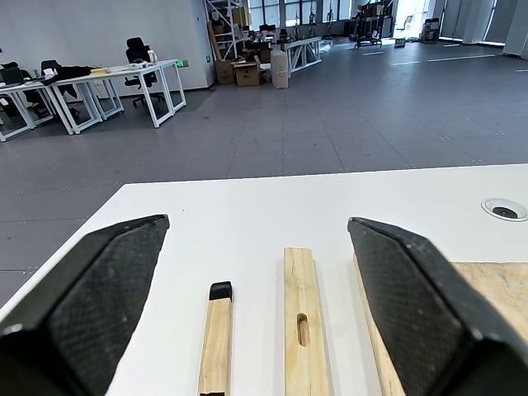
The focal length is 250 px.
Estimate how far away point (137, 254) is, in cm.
7.7
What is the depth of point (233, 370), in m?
0.23
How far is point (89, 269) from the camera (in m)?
0.06
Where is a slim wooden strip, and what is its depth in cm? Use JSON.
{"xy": [305, 354], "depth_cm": 22.1}
